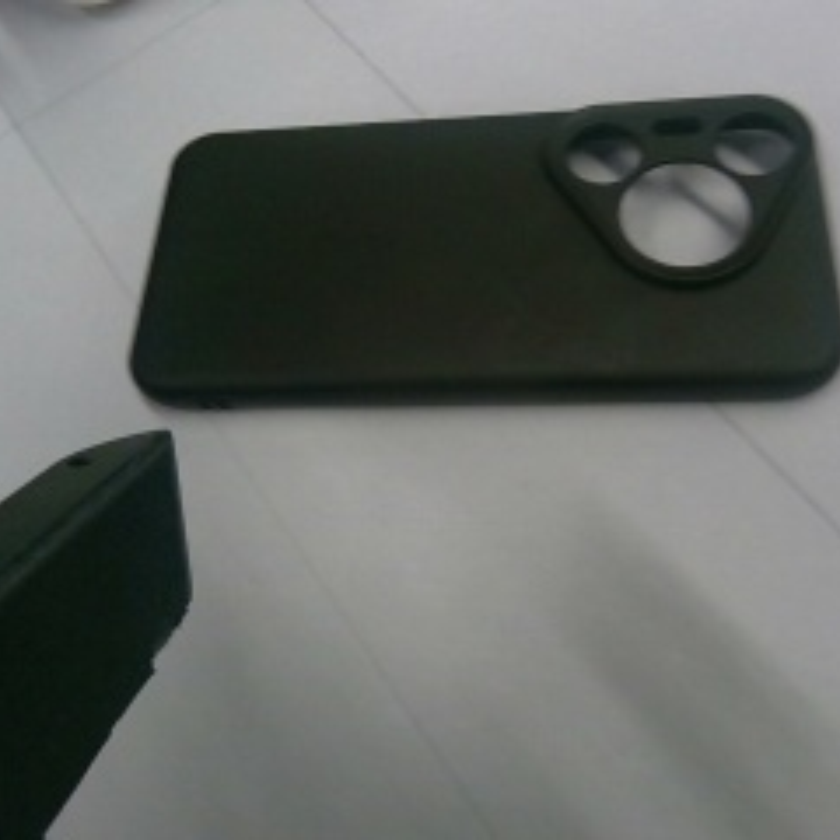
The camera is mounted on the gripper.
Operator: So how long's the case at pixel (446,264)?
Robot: My estimate is 16.1 cm.
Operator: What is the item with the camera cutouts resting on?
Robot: It is resting on a pale surface crossed by thin lines.
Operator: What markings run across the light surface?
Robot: Thin, straight grey lines run across it.
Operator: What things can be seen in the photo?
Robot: A black phone case, a dark gripper finger at the left edge, a light surface, and a small part of a pale object in the top left corner.
